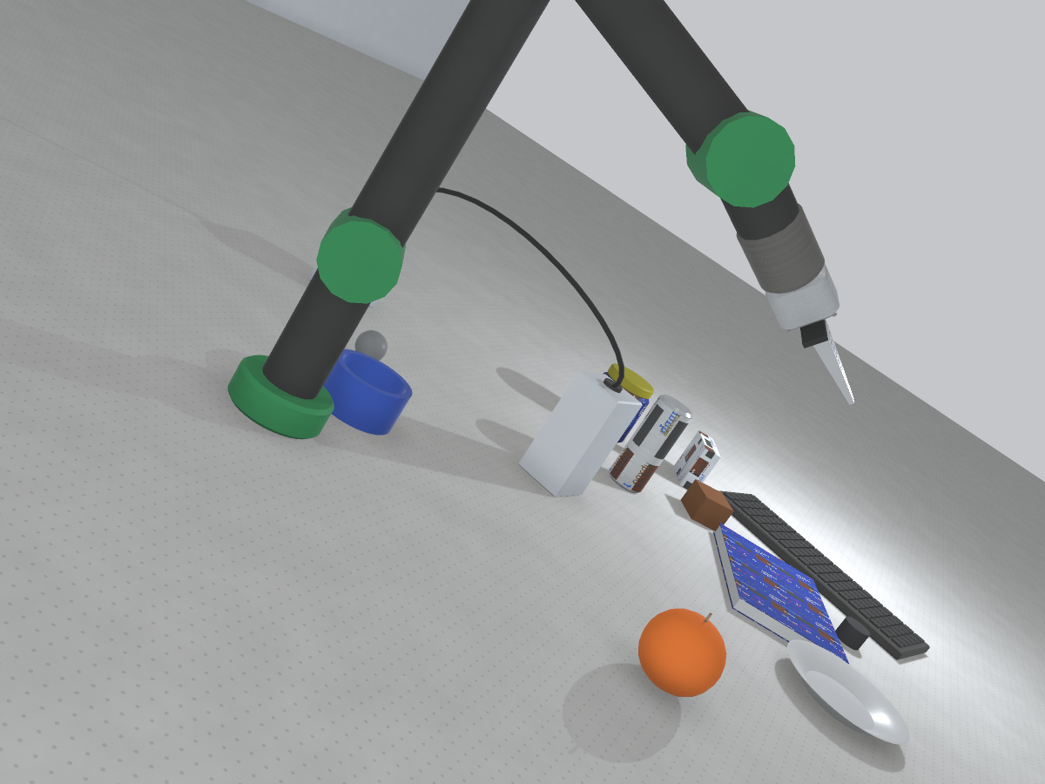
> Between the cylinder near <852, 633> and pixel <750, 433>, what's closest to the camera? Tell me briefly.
The cylinder near <852, 633>, by the look of it.
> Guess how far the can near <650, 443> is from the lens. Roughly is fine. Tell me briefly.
Maybe 1.4 metres.
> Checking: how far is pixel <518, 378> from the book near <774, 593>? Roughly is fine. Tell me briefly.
About 0.5 metres apart.
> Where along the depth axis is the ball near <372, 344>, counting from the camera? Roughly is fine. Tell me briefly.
The ball near <372, 344> sits about 1.3 metres away.
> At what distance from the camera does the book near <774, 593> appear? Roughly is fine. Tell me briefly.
It's roughly 1.3 metres from the lens.
